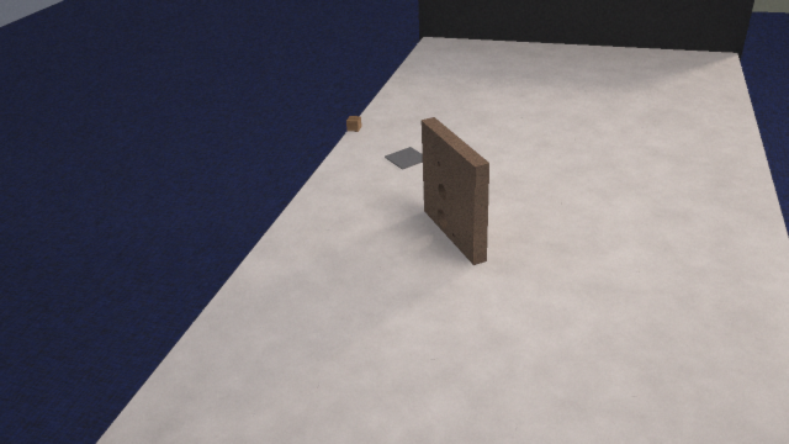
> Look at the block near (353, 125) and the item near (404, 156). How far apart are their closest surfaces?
0.128 m
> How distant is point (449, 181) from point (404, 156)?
0.304 m
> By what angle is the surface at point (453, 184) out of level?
89°
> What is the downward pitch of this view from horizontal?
34°
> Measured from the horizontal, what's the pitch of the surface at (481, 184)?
90°
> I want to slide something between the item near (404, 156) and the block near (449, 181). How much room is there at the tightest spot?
0.147 m
